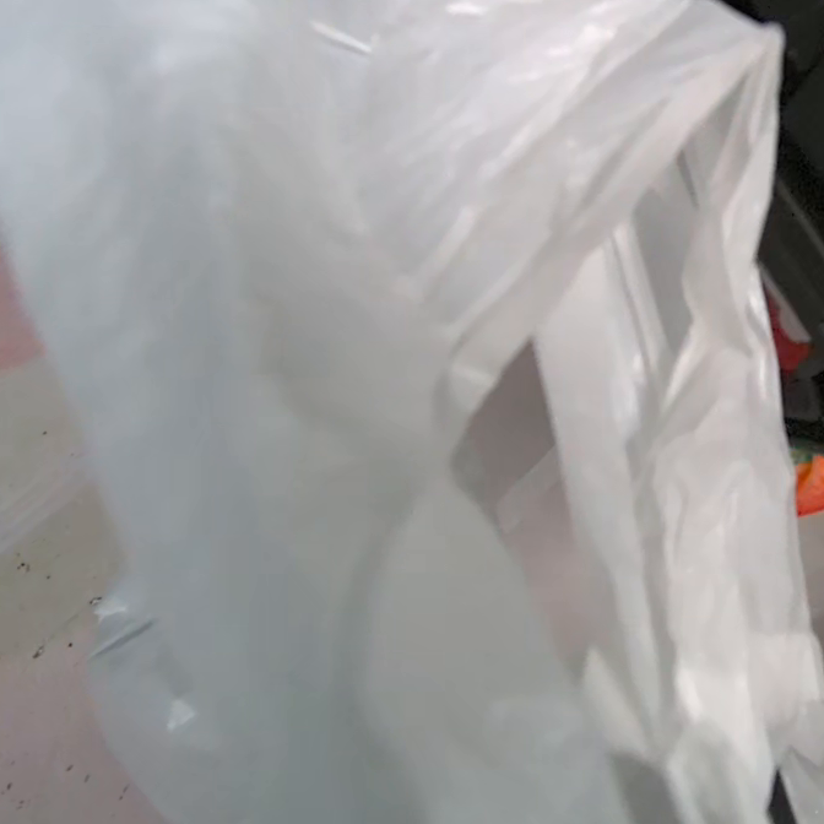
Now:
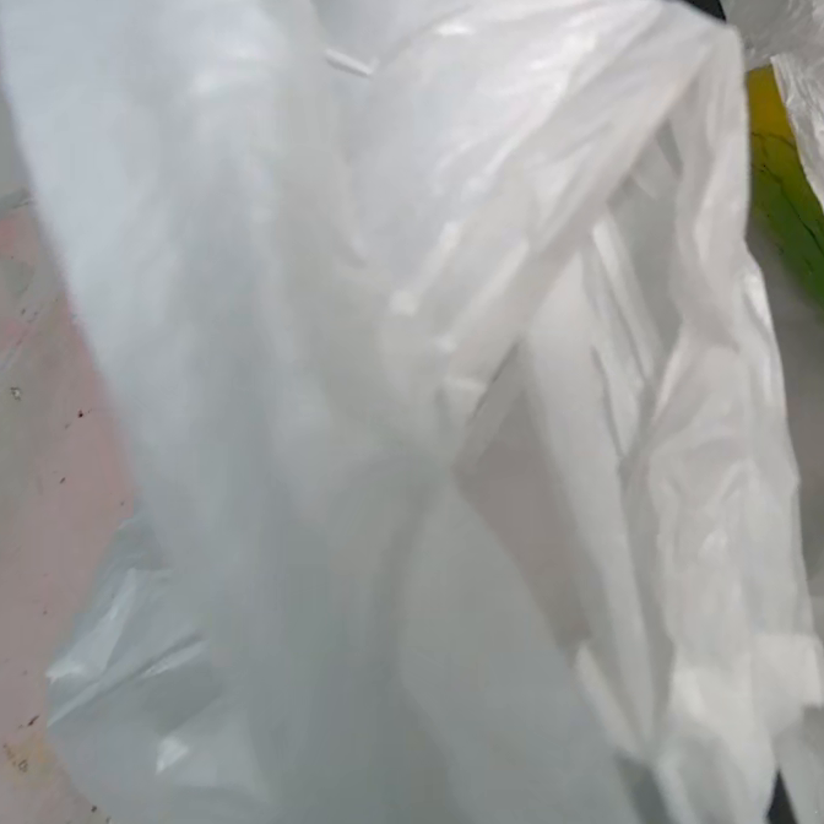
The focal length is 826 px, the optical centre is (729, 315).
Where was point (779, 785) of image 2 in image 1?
on the gripper
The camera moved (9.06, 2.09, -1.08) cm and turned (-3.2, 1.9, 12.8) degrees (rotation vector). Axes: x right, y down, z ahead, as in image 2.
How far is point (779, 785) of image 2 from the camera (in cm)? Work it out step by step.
Match in image 1: it moves with the camera, so can't triangulate
Depth ≈ 6.9 cm
